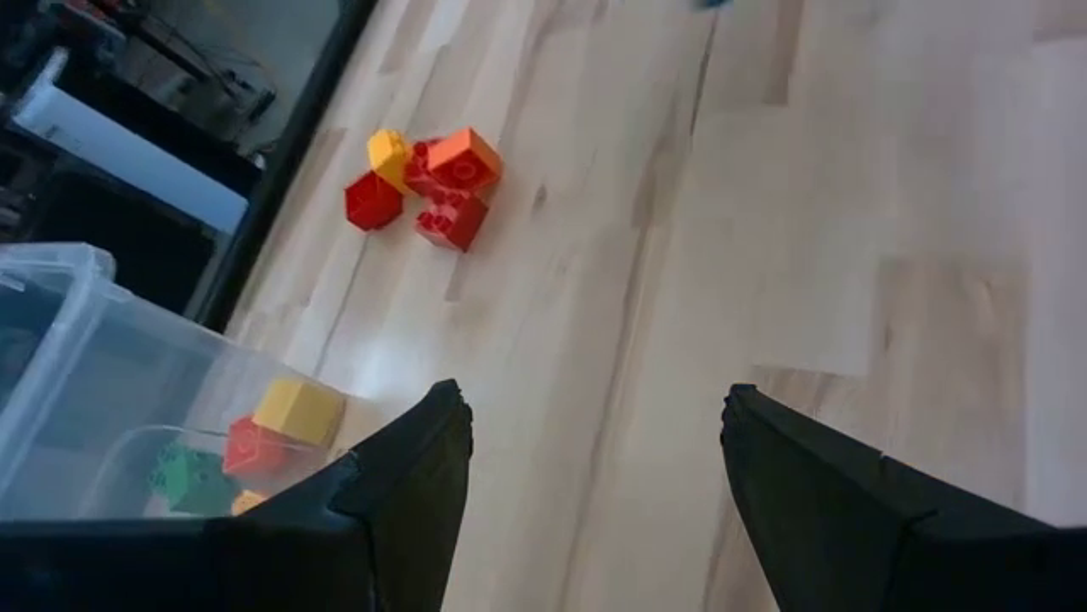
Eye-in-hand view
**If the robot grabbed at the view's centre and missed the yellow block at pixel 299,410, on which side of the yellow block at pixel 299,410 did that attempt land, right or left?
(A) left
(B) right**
(B)

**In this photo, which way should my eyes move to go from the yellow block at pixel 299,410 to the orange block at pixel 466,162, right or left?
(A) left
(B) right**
(B)

